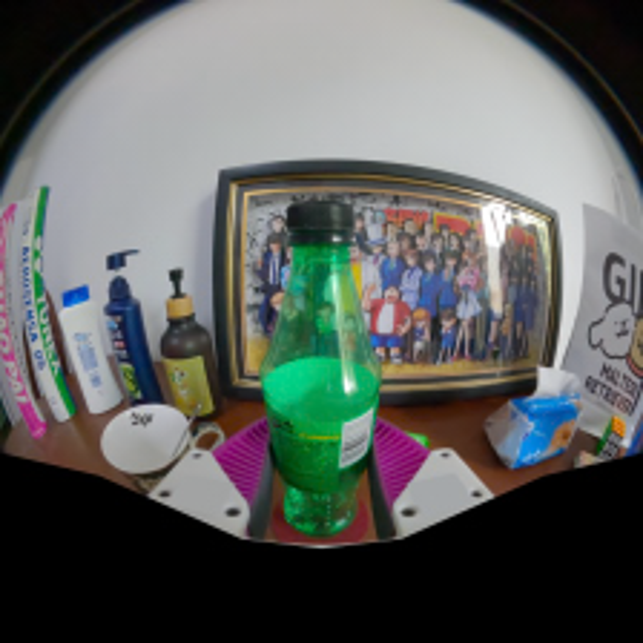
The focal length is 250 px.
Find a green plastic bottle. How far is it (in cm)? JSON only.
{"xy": [320, 374], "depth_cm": 9.0}
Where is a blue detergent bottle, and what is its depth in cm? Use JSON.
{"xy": [124, 317], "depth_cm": 25.4}
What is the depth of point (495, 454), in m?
0.227
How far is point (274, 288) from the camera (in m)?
0.347
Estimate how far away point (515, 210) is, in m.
0.298
